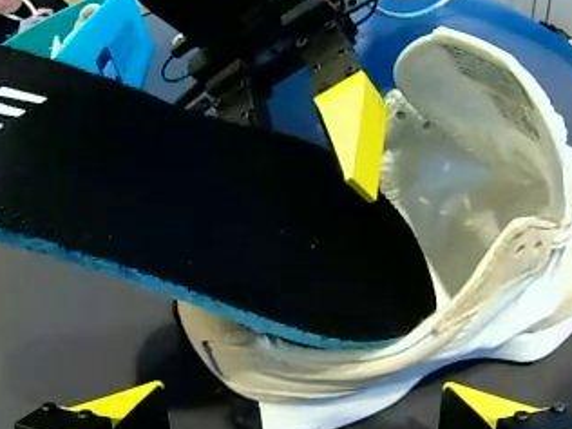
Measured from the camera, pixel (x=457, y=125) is 15cm away.
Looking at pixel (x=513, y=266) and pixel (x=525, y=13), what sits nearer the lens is pixel (x=513, y=266).
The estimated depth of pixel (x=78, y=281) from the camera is 28cm.
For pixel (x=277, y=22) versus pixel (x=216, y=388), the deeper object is pixel (x=216, y=388).
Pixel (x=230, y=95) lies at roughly 18cm from the camera.
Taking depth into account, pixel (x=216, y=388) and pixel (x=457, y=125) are 19cm apart.
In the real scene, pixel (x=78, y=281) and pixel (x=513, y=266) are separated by 30cm, point to point.
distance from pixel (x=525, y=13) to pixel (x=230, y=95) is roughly 256cm
